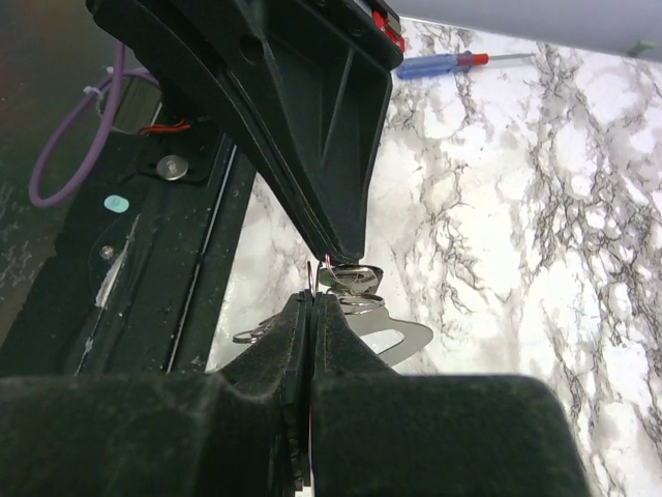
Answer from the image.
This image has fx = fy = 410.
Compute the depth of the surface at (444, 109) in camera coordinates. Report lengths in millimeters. 478 millimeters
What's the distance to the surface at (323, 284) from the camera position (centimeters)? 16.2 centimeters
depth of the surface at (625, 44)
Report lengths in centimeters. 60.7 centimeters
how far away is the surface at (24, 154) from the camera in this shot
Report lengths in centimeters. 38.7 centimeters
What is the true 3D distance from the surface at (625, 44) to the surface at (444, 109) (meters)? 0.367 meters
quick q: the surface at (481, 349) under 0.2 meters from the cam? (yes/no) No
